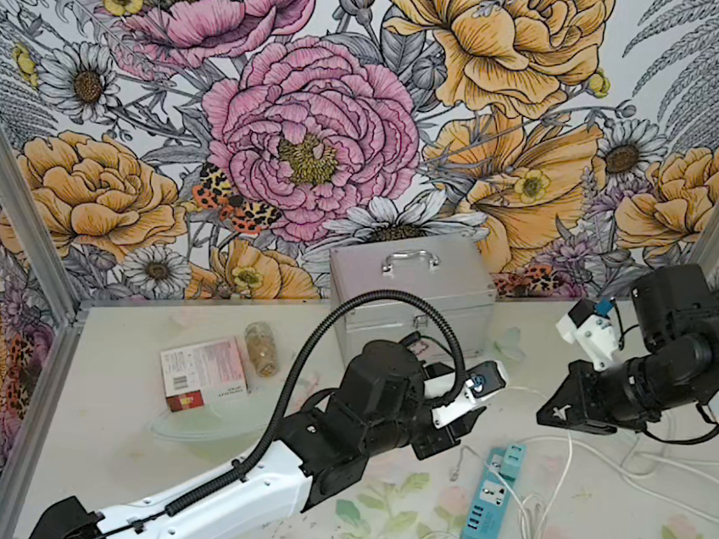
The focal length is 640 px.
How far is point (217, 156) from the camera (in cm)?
103.3
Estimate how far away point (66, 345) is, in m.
1.225
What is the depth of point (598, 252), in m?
1.193
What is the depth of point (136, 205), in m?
1.104
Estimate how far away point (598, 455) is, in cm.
101.7
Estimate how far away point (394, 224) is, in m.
1.134
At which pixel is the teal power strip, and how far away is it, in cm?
(482, 530), 91.8 cm
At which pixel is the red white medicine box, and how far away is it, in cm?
(189, 372), 108.1 cm
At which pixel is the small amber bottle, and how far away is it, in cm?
(264, 350), 113.4 cm
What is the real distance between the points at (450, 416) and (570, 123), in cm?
57.6
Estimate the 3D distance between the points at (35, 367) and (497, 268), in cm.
88.1
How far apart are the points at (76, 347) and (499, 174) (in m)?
0.812
